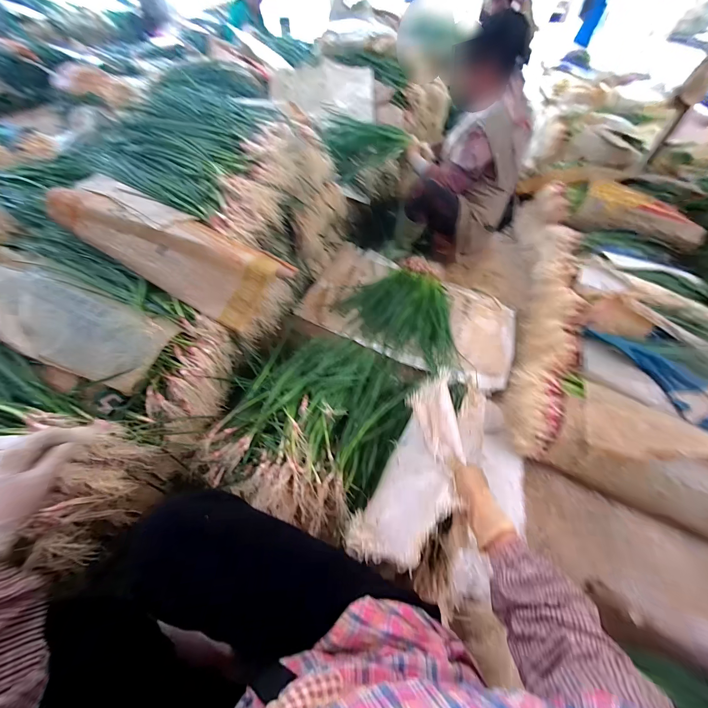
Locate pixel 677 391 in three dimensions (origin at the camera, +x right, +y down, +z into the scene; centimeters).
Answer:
(97.5, 11.2, 90.1)

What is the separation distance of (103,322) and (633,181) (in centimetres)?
245.4

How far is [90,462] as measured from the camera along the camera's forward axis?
56.2 cm

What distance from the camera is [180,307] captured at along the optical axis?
803 mm

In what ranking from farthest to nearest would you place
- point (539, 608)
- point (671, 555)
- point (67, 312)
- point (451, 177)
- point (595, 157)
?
point (595, 157) > point (451, 177) > point (671, 555) > point (67, 312) > point (539, 608)

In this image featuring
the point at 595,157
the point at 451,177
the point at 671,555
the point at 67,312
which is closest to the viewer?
the point at 67,312

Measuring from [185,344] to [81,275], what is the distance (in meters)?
0.335

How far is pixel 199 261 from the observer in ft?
2.521

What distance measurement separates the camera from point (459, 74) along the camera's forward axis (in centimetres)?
133.6

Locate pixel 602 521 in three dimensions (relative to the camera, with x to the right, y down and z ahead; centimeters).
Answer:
(71.2, 48.1, 85.8)

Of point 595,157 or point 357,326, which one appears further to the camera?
point 595,157

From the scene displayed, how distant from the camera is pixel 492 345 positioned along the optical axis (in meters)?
1.198

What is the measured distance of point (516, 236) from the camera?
1883mm

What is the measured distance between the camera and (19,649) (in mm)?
292

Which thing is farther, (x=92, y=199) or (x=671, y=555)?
(x=671, y=555)

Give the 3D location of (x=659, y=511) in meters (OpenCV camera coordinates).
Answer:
(0.860, 0.443, 0.841)

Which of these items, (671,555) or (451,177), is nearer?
(671,555)

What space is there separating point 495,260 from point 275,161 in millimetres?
1295

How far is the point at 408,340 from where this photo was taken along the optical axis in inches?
47.05

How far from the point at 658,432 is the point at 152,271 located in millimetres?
1428

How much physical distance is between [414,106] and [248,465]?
199.6 cm

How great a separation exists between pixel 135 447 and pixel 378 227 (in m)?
1.361

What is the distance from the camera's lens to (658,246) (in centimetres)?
149.0
